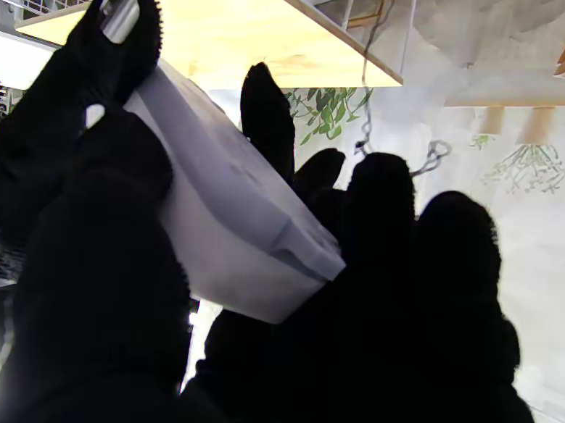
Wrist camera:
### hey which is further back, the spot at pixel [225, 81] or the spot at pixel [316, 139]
Of the spot at pixel [225, 81] and the spot at pixel [316, 139], the one with the larger depth is the spot at pixel [316, 139].

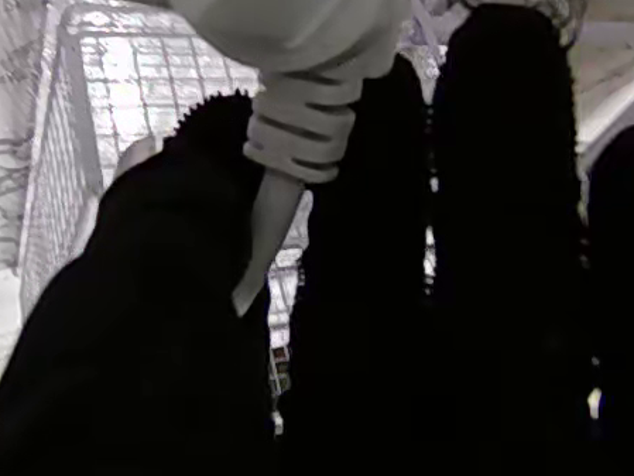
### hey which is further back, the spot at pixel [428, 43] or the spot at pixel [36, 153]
Of the spot at pixel [428, 43] and the spot at pixel [36, 153], the one with the larger depth is the spot at pixel [36, 153].

